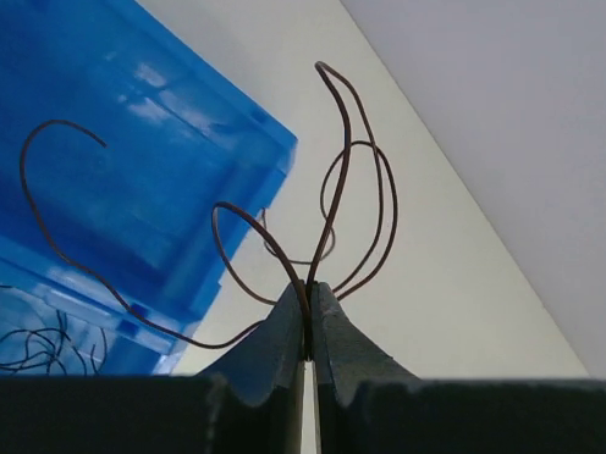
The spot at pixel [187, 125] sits 382mm from the camera.
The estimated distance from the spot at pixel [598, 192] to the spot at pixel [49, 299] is 464mm.
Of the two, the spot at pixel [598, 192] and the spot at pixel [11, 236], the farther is the spot at pixel [598, 192].
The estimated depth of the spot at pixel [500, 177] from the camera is 521mm.
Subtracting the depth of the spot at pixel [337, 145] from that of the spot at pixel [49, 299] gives -217mm.
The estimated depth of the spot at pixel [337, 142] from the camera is 468mm.
